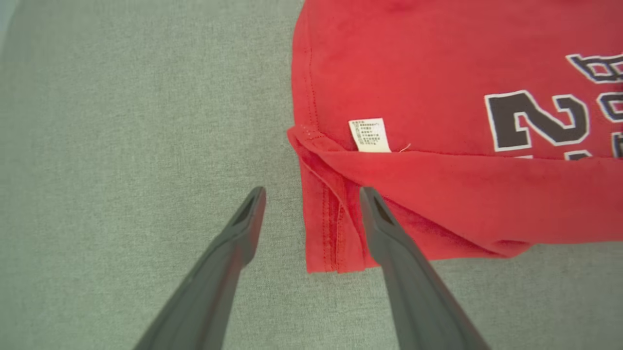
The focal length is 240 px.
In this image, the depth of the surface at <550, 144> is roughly 15.9 cm.
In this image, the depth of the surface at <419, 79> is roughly 16.9 cm.
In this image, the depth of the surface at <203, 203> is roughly 16.9 cm.
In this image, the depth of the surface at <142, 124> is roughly 18.1 cm.
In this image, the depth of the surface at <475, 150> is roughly 16.0 cm.
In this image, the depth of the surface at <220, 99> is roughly 17.7 cm.
